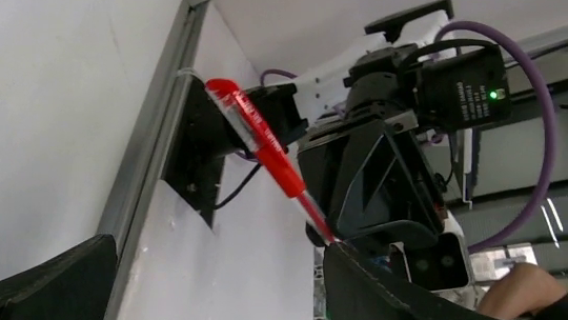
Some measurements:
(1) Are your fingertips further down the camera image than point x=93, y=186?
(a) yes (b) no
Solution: a
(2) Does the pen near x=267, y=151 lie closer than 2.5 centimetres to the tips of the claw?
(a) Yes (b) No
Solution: b
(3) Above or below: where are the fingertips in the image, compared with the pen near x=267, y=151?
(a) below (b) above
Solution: a
